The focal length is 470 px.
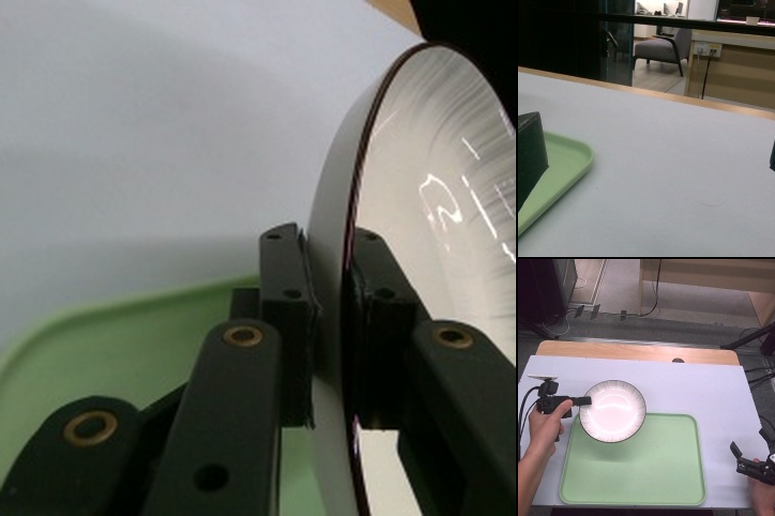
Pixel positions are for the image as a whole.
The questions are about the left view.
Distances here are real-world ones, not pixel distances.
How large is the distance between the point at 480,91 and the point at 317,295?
118 millimetres

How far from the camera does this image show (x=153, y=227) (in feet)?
0.60

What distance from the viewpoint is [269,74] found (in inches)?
10.70

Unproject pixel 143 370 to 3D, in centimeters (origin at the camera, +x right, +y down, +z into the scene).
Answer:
(-3.9, 3.8, 15.9)

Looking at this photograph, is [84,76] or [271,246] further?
[84,76]

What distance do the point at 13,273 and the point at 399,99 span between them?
126 millimetres

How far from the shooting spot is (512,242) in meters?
0.20

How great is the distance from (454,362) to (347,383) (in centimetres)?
2.0

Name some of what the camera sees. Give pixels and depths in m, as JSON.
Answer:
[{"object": "plate", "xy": [460, 235], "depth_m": 0.190}, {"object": "tray", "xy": [82, 364], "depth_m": 0.145}]

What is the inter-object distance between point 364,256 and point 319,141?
213mm

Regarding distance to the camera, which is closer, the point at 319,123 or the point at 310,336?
the point at 310,336

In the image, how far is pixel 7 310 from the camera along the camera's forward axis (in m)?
0.14

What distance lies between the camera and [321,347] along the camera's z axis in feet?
0.29

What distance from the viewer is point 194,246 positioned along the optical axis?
0.637 feet

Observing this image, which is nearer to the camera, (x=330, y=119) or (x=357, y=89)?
(x=330, y=119)

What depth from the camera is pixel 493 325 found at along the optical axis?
0.644 ft

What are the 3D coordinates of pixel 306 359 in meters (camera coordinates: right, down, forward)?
(0.008, 0.018, 0.081)

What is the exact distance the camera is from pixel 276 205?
242 mm
